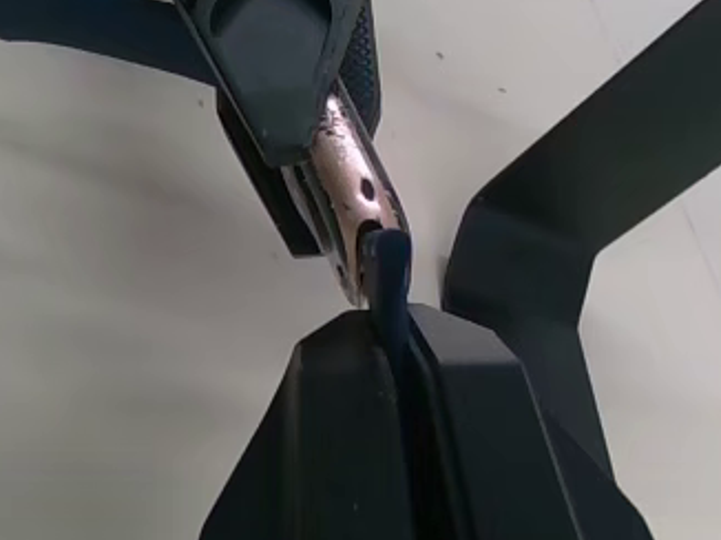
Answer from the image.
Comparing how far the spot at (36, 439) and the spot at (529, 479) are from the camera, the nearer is the spot at (529, 479).
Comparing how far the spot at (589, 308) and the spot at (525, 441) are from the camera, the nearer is the spot at (525, 441).
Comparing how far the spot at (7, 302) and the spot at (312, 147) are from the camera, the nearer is the spot at (312, 147).
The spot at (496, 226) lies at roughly 10.8 in from the camera.
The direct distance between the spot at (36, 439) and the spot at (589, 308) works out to 7.7 in.
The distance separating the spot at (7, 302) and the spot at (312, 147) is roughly 4.3 in.
